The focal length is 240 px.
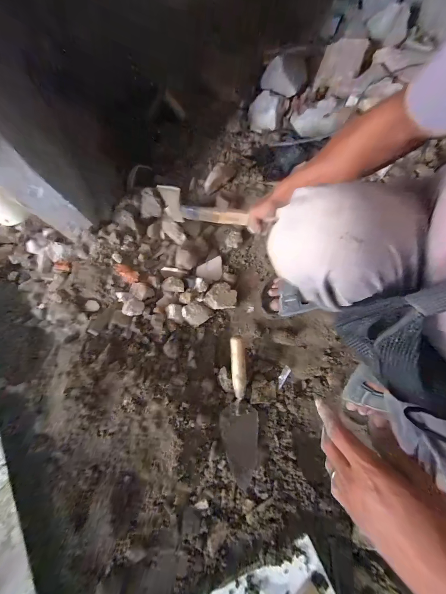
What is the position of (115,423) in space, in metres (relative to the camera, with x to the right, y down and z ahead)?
(-0.234, 0.276, 0.525)

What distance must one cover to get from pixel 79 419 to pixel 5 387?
0.658 feet

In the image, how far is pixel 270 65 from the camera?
768mm

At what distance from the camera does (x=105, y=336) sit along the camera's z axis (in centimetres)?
57.2

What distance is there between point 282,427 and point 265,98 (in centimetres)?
98.1

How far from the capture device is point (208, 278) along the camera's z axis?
639 mm

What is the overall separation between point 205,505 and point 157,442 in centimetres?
16.7

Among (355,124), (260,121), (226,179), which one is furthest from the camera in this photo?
(260,121)

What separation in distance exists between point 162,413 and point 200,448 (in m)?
0.11

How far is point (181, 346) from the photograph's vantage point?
582 millimetres

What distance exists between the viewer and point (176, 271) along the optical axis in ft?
2.08

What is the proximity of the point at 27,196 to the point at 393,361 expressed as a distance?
66.2cm

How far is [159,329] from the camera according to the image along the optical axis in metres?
0.59

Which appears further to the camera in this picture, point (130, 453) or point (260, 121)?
point (260, 121)

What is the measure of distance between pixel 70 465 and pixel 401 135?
0.83 metres

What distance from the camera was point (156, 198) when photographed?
0.65 metres

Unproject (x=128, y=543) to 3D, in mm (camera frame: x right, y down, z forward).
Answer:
(-187, 489, 480)

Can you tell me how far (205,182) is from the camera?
70.7 centimetres

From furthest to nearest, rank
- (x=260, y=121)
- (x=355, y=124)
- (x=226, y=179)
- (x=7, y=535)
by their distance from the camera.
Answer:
(x=260, y=121)
(x=226, y=179)
(x=7, y=535)
(x=355, y=124)

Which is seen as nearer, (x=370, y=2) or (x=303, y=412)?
(x=303, y=412)

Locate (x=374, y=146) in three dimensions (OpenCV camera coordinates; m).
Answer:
(0.219, -0.217, 0.349)

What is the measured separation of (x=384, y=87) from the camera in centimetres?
65.5
